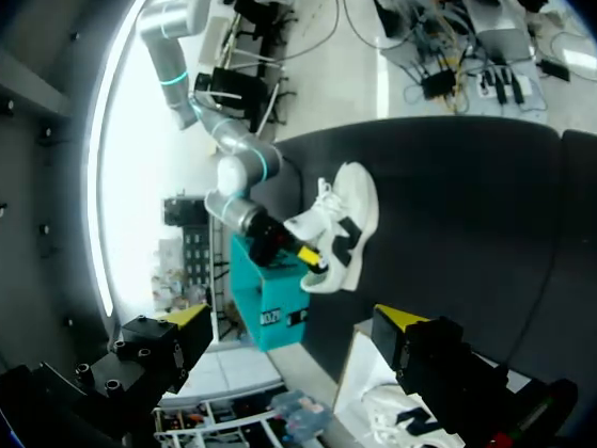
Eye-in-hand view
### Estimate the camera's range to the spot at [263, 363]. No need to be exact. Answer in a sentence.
From the lens, the spot at [263, 363] is about 296 centimetres away.

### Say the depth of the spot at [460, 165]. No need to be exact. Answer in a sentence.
Relative to the camera, the spot at [460, 165] sits at a depth of 28 centimetres.

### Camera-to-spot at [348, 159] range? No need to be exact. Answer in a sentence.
From where the picture was taken, the spot at [348, 159] is about 51 centimetres away.

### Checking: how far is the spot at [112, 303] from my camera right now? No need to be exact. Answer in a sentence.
In camera coordinates, the spot at [112, 303] has a depth of 263 centimetres.

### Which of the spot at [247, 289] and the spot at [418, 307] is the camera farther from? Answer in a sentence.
Comparing how far the spot at [247, 289] and the spot at [418, 307] are from the camera, the farther is the spot at [247, 289].

